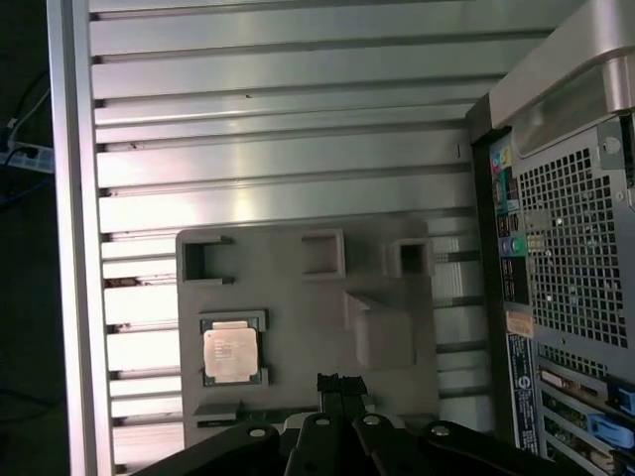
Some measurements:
distance the tray at pixel (299, 308) to the point at (257, 148) (m)	0.145
real distance the point at (288, 352) to the point at (133, 139) (m)	0.230
shallower of the point at (257, 148) and the point at (620, 381)	point at (620, 381)
the tray at pixel (299, 308) distance from lens (m)	0.335
